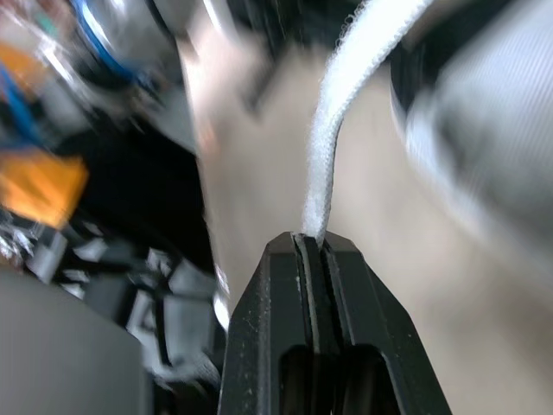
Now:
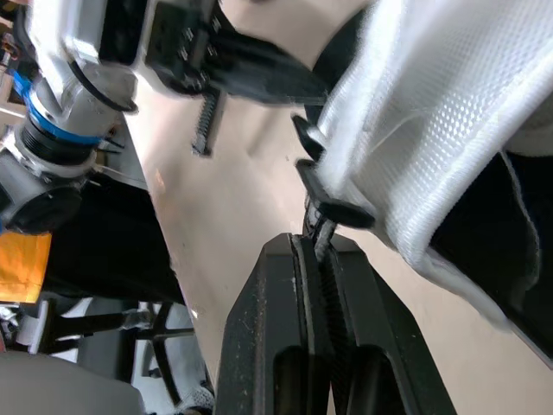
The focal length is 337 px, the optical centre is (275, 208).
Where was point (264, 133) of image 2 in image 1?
hidden
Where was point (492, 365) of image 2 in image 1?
out of view
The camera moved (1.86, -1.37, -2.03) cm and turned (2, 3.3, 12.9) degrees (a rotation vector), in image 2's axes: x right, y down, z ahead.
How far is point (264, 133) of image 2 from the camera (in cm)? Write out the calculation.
Match in image 1: hidden, so can't triangulate
Estimated depth ≈ 23.9 cm
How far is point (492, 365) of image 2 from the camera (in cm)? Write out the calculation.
Match in image 1: out of view, so can't triangulate
Estimated depth ≈ 10.9 cm
